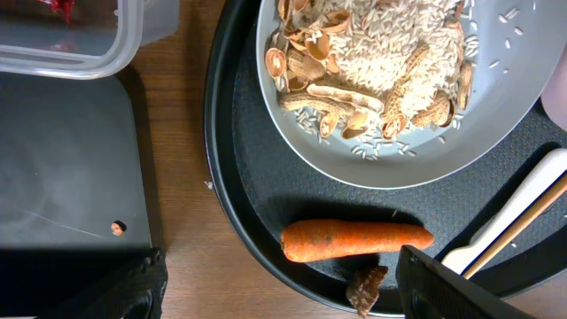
[request] what's the in-plane offset to the plate at (507, 92) from the tool tip's line
[reply] right by 6.0 inches / up by 1.1 inches
[request] For this frame, decide whether the end effector is aligned with the carrot at (317, 239) to within 2 inches.
[reply] no
[request] How far does the hand have to reach forward to get level with the plate at (507, 92)?
[reply] 4.9 inches
